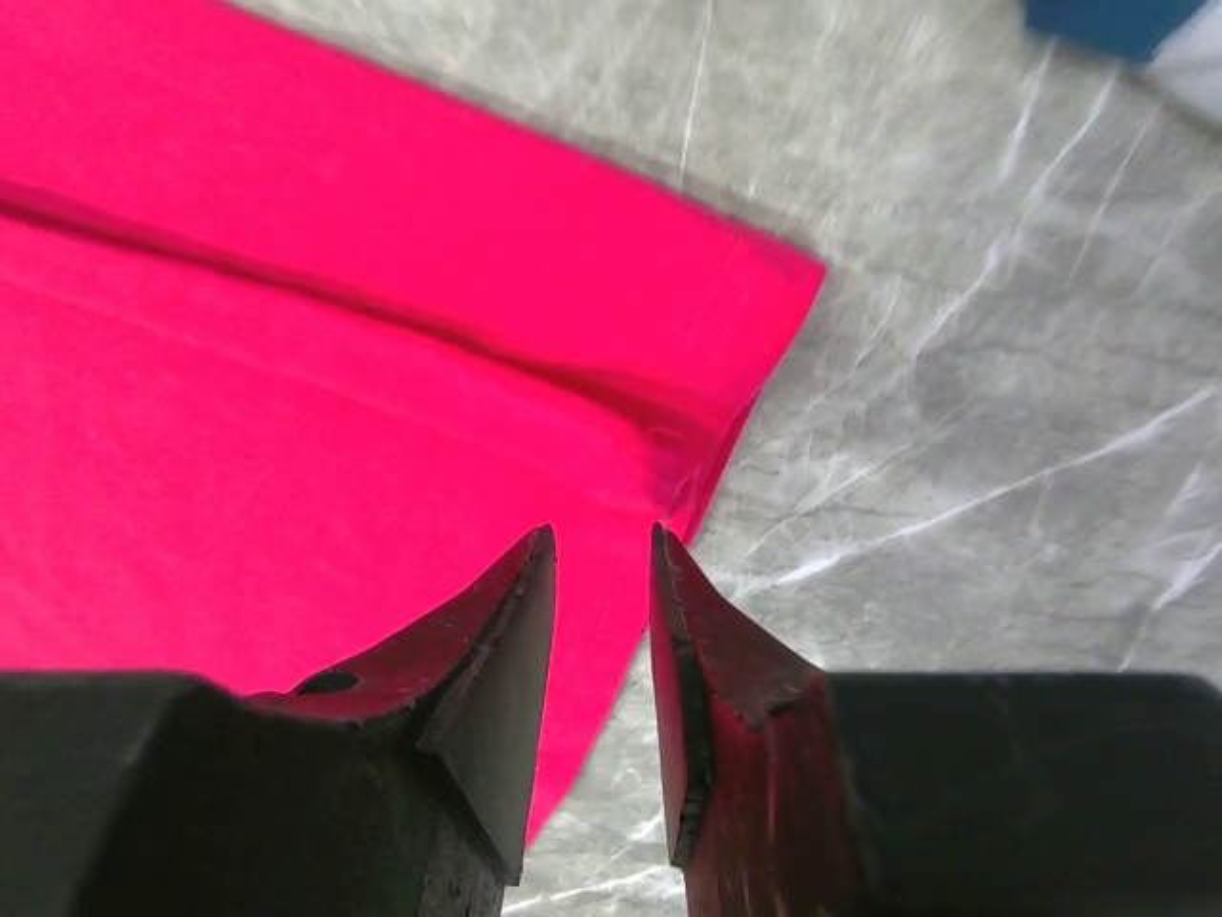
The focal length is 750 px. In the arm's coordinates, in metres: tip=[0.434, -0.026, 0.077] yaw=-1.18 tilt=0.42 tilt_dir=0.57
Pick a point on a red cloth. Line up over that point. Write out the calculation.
Red cloth: at (340, 333)
Going straight down, the gripper lands at: (627, 421)
Gap right in the image ≈ -0.077 m
Gap up in the image ≈ 0.023 m
Image right, in the arm's axes = (cos(yaw), sin(yaw)) = (cos(-1.18), sin(-1.18)) = (0.381, -0.925)
Image up, in the arm's axes = (-sin(yaw), cos(yaw)) = (0.925, 0.381)
Move = gap right × image right + gap up × image up = -0.077 × (0.381, -0.925) + 0.023 × (0.925, 0.381) = (-0.008, 0.080) m
Target = tip + move = (0.434, -0.026) + (-0.008, 0.080) = (0.426, 0.054) m
Distance to move = √((-0.008)² + 0.080²) = 0.080 m
Lined up before the move (within 0.02 m)? 0.080 ≥ 0.02, so no
